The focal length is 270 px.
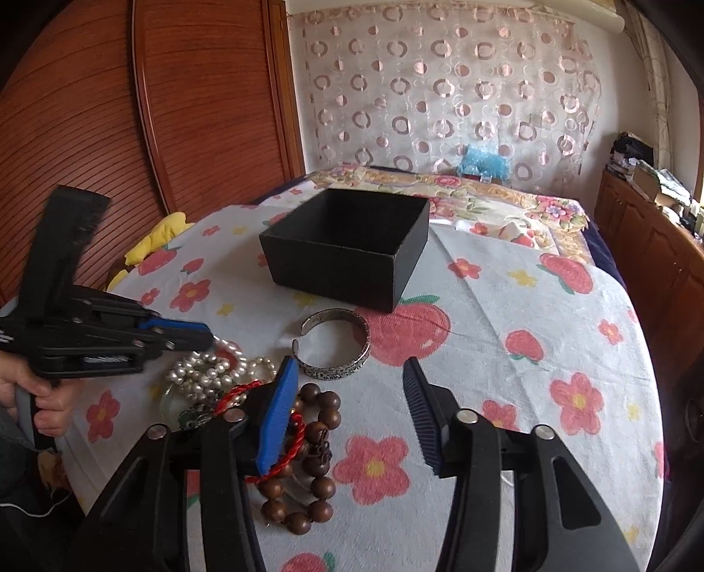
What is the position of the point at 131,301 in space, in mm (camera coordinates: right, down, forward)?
(-183, 3, 171)

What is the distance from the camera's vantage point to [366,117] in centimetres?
176.2

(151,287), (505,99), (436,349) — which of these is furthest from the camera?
(505,99)

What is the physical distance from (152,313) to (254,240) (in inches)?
7.82

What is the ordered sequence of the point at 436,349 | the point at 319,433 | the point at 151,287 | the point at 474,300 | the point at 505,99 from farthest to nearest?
the point at 505,99 → the point at 151,287 → the point at 474,300 → the point at 436,349 → the point at 319,433

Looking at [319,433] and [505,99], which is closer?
[319,433]

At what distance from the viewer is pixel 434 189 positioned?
1.168 m

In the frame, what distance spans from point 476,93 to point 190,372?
6.936 ft

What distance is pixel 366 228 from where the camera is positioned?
0.318 metres

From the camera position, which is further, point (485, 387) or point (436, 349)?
point (436, 349)

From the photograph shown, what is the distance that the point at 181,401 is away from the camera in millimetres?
169

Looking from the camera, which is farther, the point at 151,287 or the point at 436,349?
the point at 151,287

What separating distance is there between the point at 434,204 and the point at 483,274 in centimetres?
91.9

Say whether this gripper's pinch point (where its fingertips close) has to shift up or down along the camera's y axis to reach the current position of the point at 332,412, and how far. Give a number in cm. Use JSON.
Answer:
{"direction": "down", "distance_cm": 3.0}

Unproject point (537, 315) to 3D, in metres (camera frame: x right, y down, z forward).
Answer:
(0.169, 0.017, 0.202)

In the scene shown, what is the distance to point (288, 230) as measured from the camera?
266mm

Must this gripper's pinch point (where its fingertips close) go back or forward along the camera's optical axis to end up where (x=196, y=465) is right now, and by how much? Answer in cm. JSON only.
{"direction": "back", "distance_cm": 7.6}

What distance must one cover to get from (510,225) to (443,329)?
2.225 ft

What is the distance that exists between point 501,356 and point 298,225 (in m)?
0.231

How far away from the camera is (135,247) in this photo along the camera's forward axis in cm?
50.5

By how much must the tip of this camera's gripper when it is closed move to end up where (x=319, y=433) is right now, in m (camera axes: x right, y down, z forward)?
(-0.018, 0.036, 0.001)

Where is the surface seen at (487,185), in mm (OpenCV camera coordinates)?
(673, -550, 1134)

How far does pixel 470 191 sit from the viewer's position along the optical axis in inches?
44.32

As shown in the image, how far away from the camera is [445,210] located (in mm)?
1012

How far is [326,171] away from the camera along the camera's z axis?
135.7 centimetres

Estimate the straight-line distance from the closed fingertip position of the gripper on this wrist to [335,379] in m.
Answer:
0.056

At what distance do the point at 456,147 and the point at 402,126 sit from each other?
1.405 ft
